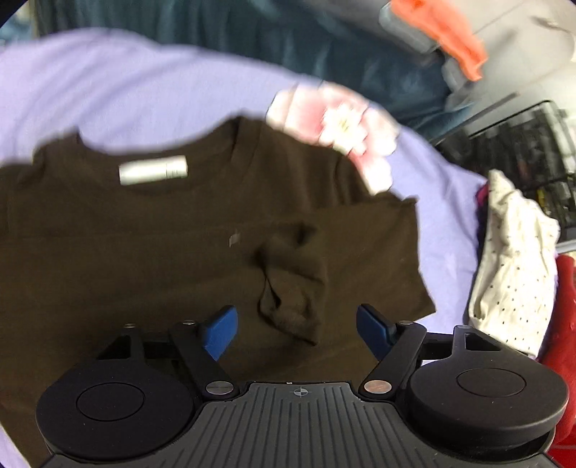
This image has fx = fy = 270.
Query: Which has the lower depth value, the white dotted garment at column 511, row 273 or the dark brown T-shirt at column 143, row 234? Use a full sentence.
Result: The nearer to the camera, of the white dotted garment at column 511, row 273 and the dark brown T-shirt at column 143, row 234, is the dark brown T-shirt.
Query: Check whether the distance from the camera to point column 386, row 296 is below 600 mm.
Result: Yes
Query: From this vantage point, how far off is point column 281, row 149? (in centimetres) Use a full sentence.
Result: From the lens, point column 281, row 149 is about 21.9 cm away.
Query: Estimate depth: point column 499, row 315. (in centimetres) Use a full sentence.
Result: The camera sees point column 499, row 315 at a depth of 28.4 cm.
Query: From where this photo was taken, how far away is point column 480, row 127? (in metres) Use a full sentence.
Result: Point column 480, row 127 is at a depth of 1.029 m.
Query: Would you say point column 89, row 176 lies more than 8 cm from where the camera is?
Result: Yes
